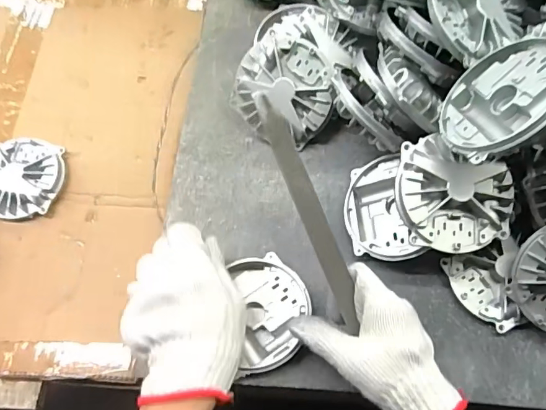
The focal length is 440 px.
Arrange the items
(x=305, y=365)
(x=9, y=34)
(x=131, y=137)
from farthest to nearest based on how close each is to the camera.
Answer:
(x=9, y=34)
(x=131, y=137)
(x=305, y=365)

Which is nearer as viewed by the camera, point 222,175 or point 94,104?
point 222,175

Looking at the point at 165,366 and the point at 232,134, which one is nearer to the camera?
the point at 165,366

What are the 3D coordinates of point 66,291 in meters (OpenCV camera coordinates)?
(-0.243, 0.109, 0.560)

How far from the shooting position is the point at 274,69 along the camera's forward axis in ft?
1.67

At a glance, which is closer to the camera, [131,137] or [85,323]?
[85,323]

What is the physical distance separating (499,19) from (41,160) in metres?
0.56

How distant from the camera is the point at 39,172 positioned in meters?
0.61

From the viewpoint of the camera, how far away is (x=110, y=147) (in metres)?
0.65

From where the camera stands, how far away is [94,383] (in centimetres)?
50.6

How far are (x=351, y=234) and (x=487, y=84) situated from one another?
7.35 inches

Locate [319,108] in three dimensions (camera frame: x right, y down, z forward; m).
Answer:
(0.055, -0.102, 0.499)

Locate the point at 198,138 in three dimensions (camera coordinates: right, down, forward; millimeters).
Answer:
(-82, -72, 547)

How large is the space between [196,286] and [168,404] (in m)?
0.10

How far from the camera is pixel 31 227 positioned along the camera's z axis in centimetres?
60.1

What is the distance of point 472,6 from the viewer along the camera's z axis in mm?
421

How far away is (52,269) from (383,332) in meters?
0.42

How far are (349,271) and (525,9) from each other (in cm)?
38.1

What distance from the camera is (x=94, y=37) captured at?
72.8cm

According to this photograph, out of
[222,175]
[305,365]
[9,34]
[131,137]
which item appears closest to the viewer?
[305,365]

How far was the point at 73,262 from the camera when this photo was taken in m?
0.57

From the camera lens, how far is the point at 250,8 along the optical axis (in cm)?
62.5

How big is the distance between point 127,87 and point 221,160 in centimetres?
23.4
